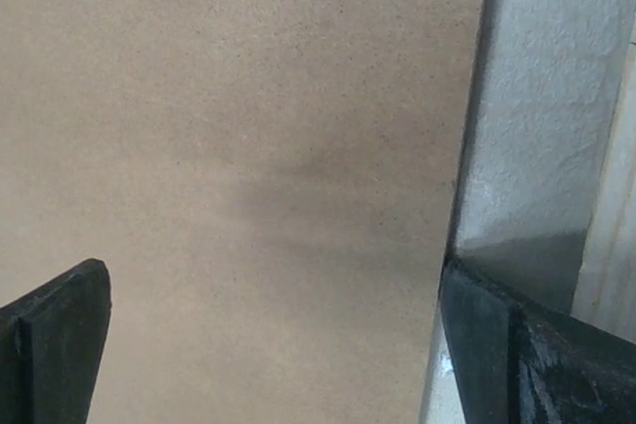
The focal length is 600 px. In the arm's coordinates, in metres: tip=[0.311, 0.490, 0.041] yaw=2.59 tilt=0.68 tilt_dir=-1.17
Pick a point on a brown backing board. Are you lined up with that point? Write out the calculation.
Brown backing board: pixel (146, 57)
Spot straight below the gripper: (319, 232)
Gap right in the image ≈ -0.056 m
Gap up in the image ≈ 0.041 m
Image right, in the arm's axes = (cos(yaw), sin(yaw)) = (cos(2.59), sin(2.59)) = (-0.852, 0.524)
Image up, in the arm's axes = (-sin(yaw), cos(yaw)) = (-0.524, -0.852)
Move = gap right × image right + gap up × image up = -0.056 × (-0.852, 0.524) + 0.041 × (-0.524, -0.852) = (0.026, -0.064) m
Target = tip + move = (0.311, 0.490) + (0.026, -0.064) = (0.337, 0.426) m
Distance to move = √(0.026² + (-0.064)²) = 0.069 m
Lined up (within 0.02 m)? 0.069 ≥ 0.02, so no
